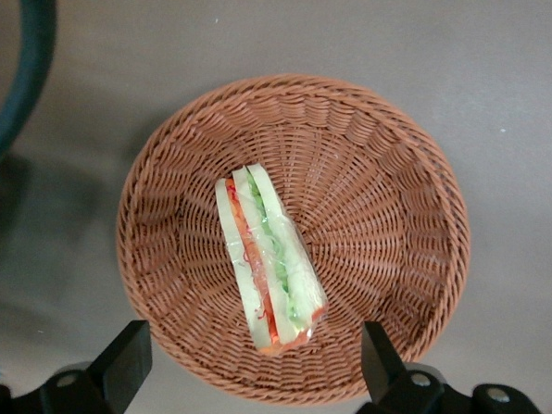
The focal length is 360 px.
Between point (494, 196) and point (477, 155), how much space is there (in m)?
0.043

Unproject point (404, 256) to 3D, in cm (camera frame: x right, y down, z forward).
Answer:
(12.0, 4.6, 33.1)

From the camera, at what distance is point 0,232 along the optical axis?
0.377m

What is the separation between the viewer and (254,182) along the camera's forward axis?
0.974 feet

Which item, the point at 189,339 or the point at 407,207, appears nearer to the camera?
the point at 407,207

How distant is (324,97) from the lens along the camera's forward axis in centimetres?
26.7

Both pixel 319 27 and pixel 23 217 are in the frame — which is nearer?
pixel 319 27

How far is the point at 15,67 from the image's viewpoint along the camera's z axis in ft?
1.093

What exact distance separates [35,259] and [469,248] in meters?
0.419

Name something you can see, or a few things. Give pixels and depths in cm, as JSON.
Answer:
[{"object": "basket", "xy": [385, 169], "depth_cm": 31.1}, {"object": "sandwich", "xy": [269, 257], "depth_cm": 26.1}]

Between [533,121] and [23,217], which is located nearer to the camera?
[533,121]

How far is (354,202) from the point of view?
1.046 ft

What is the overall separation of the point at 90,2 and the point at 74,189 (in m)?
0.169

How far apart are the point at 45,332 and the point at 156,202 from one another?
0.226 m

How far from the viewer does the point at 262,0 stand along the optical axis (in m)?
0.302

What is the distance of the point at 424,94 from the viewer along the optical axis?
12.12 inches

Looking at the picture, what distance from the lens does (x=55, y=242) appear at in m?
0.374

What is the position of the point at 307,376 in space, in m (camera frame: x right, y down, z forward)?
(0.030, 0.163, 0.341)
